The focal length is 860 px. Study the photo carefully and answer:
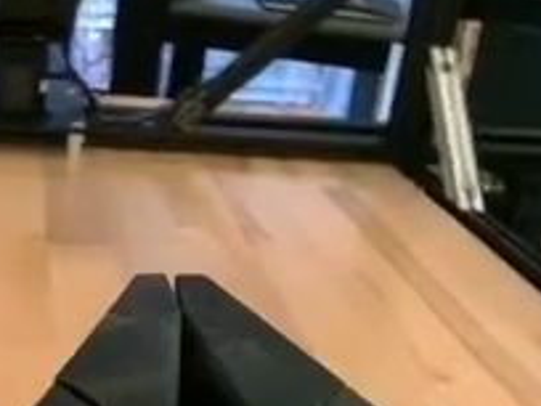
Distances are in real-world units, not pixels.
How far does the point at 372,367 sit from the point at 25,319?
0.521 ft

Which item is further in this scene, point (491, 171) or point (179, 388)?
point (491, 171)

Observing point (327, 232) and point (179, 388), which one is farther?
point (327, 232)

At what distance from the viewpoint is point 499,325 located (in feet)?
1.55

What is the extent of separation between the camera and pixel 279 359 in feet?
0.27

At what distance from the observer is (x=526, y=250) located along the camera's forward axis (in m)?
0.55

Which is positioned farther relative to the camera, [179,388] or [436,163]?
[436,163]

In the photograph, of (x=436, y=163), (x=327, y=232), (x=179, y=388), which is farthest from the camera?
(x=436, y=163)

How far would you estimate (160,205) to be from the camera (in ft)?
1.68

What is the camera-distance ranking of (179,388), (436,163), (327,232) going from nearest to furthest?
(179,388) < (327,232) < (436,163)

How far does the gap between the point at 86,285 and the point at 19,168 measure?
135 mm

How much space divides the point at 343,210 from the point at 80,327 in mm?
222

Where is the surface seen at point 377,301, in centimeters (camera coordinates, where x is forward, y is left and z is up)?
(46.7, -5.2, -5.0)

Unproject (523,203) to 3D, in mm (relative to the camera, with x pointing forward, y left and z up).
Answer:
(667, -176, 1)

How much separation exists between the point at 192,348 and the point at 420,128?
23.38 inches

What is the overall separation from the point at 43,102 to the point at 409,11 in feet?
0.91

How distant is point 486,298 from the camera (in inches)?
19.39

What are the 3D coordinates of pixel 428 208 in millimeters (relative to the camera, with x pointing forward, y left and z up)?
(591, -98, -3)

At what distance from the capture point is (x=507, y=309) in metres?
0.49

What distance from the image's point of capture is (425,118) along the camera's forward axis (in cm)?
66.4

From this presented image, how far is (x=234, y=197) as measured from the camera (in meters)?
0.54

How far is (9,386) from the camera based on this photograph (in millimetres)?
337

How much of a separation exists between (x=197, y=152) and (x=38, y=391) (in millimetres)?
287
